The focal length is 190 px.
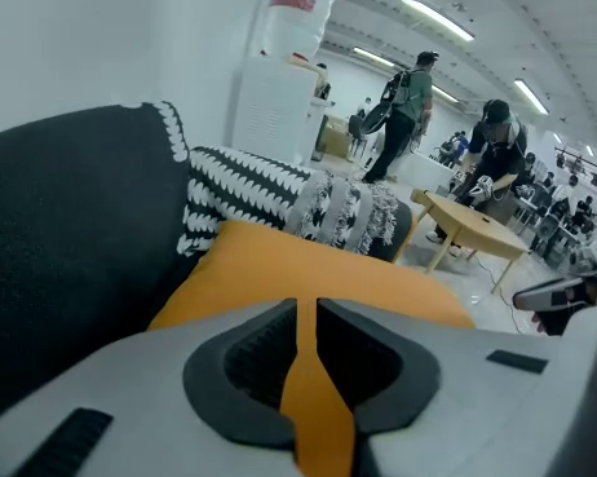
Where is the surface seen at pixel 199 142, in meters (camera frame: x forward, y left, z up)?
(0.542, 0.324, 0.294)

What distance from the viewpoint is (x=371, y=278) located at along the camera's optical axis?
0.290 m

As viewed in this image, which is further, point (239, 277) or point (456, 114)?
point (456, 114)

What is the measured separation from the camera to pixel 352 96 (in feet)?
12.512

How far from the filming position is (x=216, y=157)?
379 mm

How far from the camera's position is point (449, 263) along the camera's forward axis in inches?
53.74

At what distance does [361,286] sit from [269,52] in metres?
0.846

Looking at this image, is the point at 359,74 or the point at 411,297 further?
the point at 359,74

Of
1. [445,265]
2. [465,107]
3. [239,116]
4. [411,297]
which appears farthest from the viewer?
[465,107]

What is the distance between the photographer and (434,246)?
1.530 metres

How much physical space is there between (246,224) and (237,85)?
62.1 centimetres

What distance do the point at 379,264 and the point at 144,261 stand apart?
386 millimetres

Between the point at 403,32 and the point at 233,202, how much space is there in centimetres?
461.8

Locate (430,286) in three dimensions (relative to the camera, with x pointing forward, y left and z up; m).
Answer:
(0.309, -0.232, -0.094)

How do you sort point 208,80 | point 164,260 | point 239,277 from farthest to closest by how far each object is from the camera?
point 208,80 → point 164,260 → point 239,277

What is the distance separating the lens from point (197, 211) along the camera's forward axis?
385 millimetres

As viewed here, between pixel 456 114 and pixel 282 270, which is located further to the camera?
pixel 456 114

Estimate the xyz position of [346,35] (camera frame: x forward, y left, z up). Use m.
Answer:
(2.842, -1.044, 4.492)

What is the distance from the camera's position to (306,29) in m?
0.471

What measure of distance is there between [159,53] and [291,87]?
0.479 m

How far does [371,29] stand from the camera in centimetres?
241.9

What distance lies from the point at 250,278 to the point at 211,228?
23.2 centimetres

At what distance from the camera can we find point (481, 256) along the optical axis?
159.7cm
